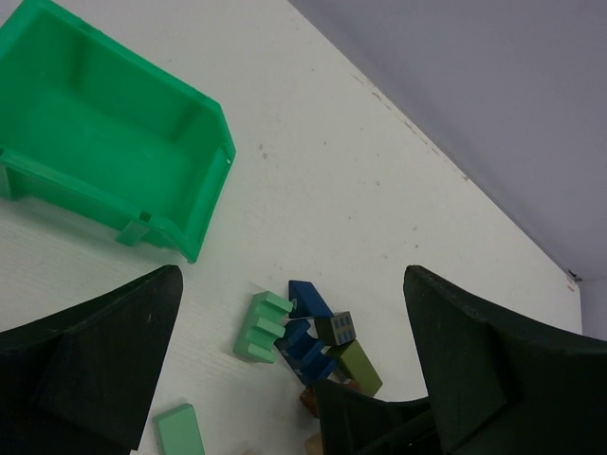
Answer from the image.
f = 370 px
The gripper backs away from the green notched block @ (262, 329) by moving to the right.
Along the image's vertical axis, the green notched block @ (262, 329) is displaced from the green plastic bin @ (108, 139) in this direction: down.
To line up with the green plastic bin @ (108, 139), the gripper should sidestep left.
